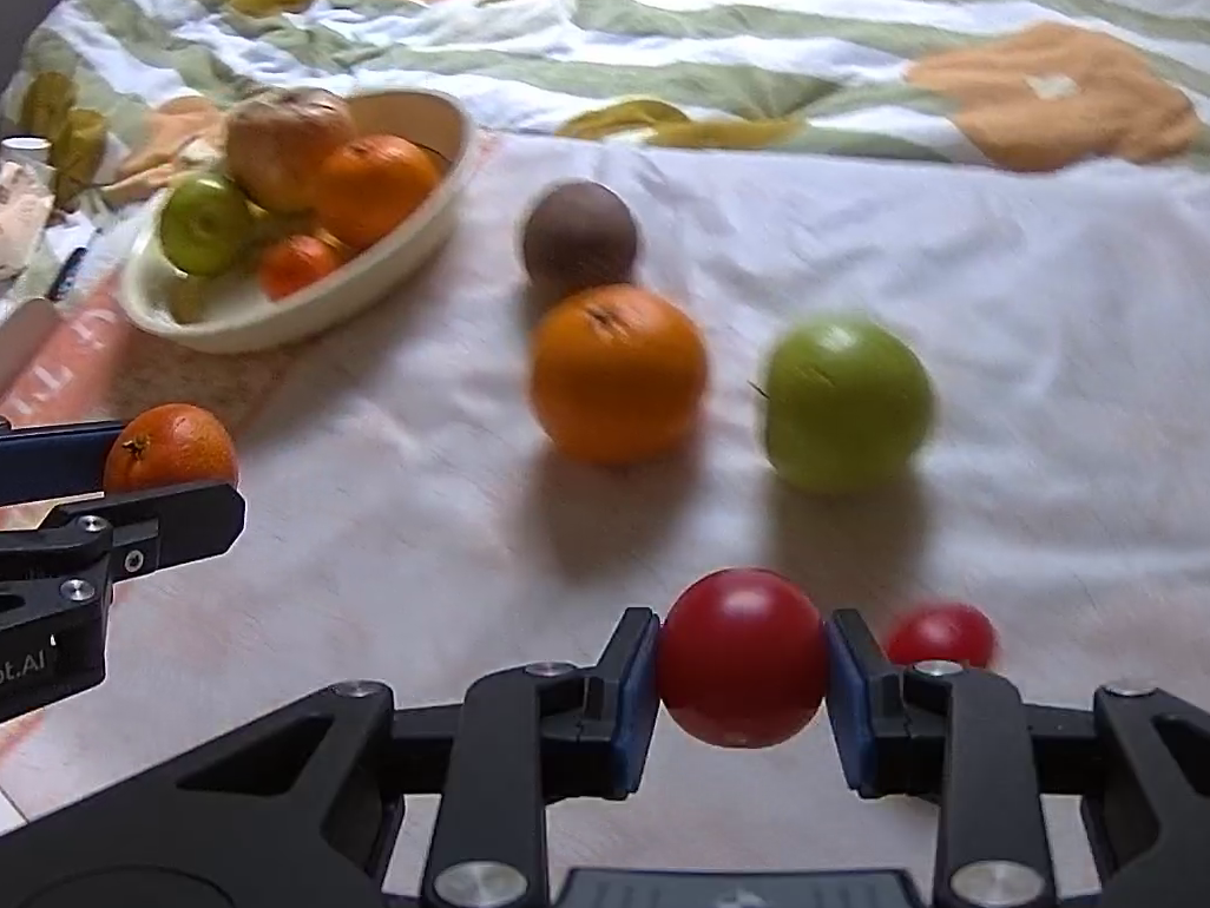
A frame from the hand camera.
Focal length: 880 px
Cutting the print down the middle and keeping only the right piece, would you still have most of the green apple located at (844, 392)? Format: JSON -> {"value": "yes"}
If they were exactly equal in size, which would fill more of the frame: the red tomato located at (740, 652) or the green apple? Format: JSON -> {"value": "the red tomato"}
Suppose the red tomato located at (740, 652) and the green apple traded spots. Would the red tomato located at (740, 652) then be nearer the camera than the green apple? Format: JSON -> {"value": "no"}
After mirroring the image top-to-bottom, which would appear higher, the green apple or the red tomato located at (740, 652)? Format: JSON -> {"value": "the red tomato"}
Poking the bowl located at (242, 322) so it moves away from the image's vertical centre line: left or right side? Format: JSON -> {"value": "right"}
